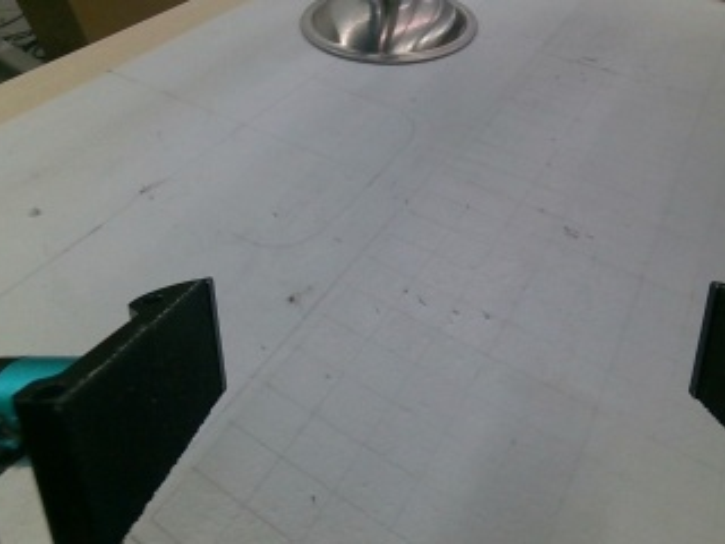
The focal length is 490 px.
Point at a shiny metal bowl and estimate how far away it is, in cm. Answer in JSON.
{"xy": [370, 30], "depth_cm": 39.9}
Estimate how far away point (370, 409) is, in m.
0.194
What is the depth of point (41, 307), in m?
0.220
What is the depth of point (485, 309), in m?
0.228
